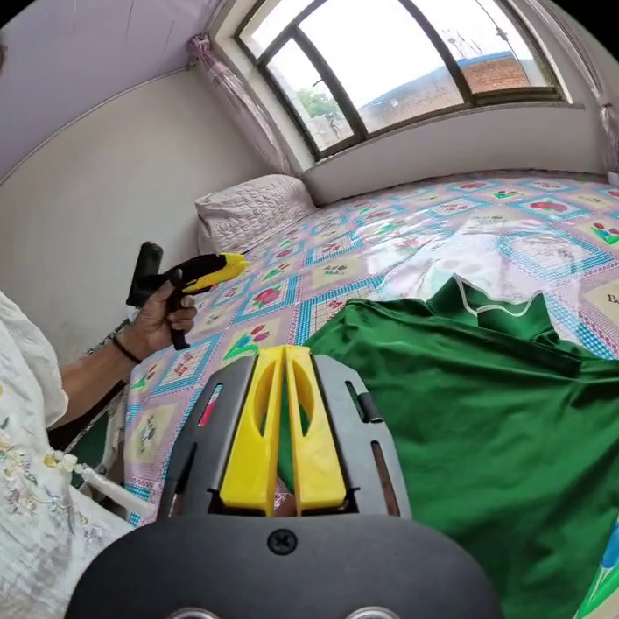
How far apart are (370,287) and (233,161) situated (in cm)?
308.8

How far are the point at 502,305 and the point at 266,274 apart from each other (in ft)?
4.22

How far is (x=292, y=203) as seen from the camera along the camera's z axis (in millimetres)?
2799

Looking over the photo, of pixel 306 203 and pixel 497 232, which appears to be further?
pixel 306 203

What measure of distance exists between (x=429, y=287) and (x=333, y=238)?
964 millimetres

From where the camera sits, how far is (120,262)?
248.4 cm

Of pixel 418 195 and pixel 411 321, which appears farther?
pixel 418 195

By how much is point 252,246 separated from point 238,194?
1.964 ft

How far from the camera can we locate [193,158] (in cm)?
267.4

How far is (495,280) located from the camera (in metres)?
0.56

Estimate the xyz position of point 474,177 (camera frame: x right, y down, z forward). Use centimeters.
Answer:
(121.5, -102.0, 148.7)

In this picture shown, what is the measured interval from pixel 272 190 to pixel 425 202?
72.54 inches

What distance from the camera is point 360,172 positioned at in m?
2.33

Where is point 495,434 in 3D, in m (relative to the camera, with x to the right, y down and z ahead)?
(0.249, 0.148, 0.241)

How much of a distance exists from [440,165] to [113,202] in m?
3.44

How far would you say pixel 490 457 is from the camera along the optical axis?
219mm

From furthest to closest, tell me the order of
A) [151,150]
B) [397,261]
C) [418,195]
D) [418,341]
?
[151,150] → [418,195] → [397,261] → [418,341]

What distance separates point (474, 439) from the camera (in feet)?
0.83

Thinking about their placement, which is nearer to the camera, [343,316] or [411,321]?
[411,321]

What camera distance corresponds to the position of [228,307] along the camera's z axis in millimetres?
1338

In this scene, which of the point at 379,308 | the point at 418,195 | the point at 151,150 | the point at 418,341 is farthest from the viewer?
the point at 151,150

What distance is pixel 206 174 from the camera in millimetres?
2804

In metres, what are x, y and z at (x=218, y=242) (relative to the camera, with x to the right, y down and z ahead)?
(-0.934, -0.720, 2.458)
